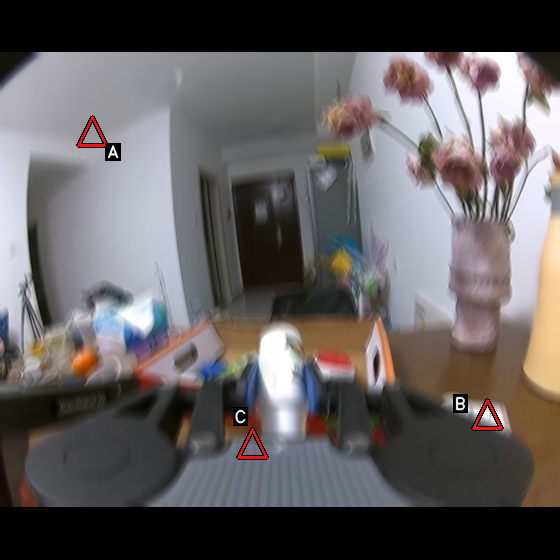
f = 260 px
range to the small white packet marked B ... 0.2 metres
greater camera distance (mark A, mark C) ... mark A
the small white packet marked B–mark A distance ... 3.9 metres
